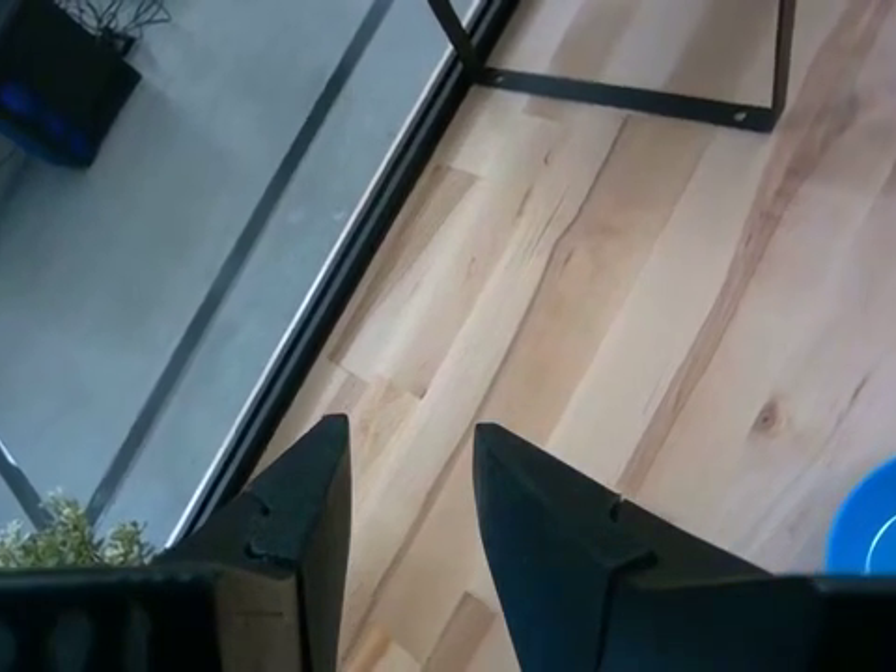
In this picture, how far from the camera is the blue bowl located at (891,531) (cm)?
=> 25.7 centimeters
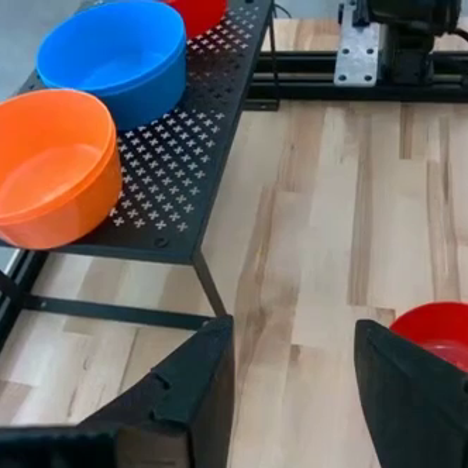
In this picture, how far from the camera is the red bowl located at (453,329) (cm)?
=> 36.7 centimeters
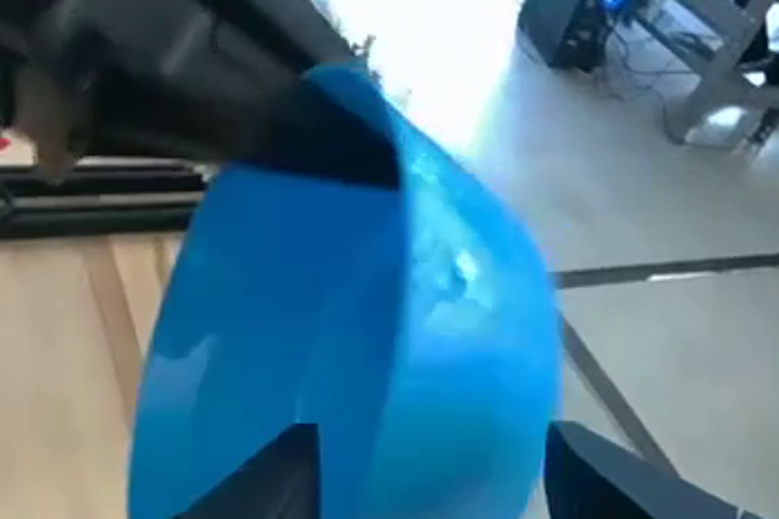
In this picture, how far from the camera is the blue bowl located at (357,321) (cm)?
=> 18.3 centimeters
